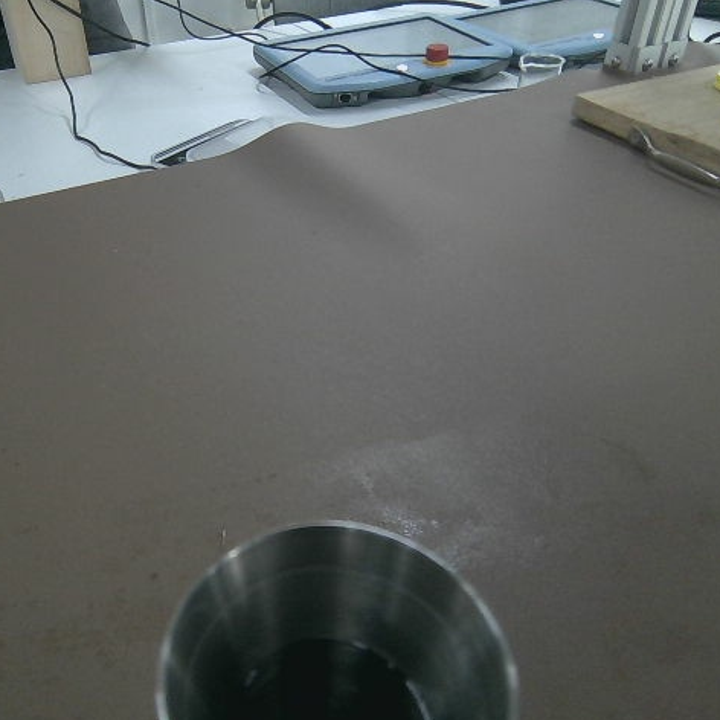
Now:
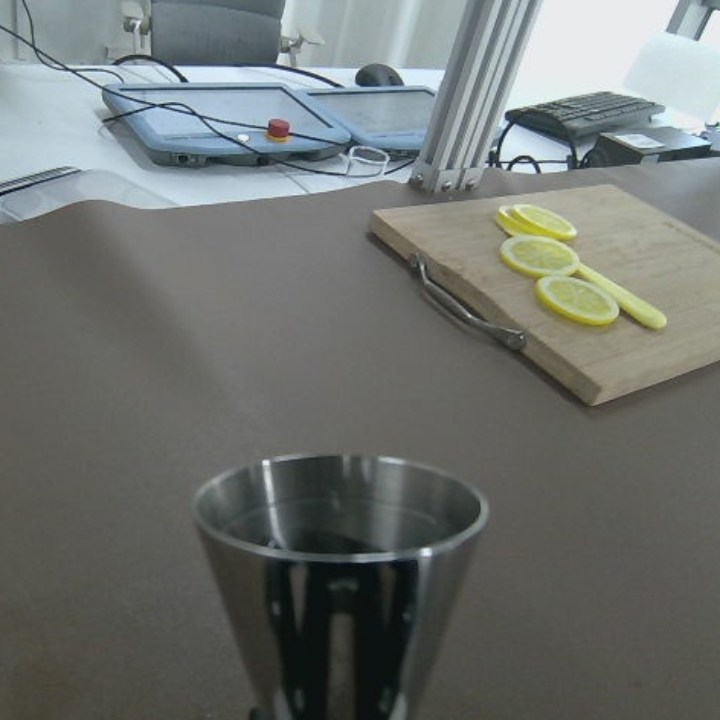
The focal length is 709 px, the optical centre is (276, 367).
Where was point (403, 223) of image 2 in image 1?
[614, 101]
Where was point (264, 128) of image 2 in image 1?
[422, 56]
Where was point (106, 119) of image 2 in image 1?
[260, 76]
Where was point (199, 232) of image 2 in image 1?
[400, 140]
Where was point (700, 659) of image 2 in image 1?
out of view
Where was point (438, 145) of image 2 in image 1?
[634, 23]
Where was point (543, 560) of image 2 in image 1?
out of view
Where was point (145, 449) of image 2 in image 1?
[409, 325]
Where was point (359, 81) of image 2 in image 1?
[503, 0]
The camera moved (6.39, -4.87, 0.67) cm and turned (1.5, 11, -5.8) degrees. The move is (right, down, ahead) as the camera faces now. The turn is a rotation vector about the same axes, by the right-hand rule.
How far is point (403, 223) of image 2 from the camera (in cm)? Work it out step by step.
Match in image 1: (614, 101)
Lens distortion: small
Corrected for the turn = (614, 101) rotated by (-1.5, -11, 5.8) degrees = (479, 166)
Shift in x = 479 - 403 = 76 px
Pixels from centre = 479 - 276 = 203 px
Depth = (focal length * move right - pixels from centre * move ahead) / shift = (709 * 6.39 - 203 * 0.67) / 76 = (4530.51 - 136.01) / 76 = 4394.5 / 76 = 57.8 cm
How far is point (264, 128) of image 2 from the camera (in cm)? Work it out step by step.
Match in image 1: (422, 56)
Lens distortion: small
Corrected for the turn = (422, 56) rotated by (-1.5, -11, 5.8) degrees = (312, 94)
Shift in x = 312 - 264 = 48 px
Pixels from centre = 312 - 276 = 36 px
Depth = (focal length * move right - pixels from centre * move ahead) / shift = (709 * 6.39 - 36 * 0.67) / 48 = (4530.51 - 24.12) / 48 = 4506.39 / 48 = 93.9 cm
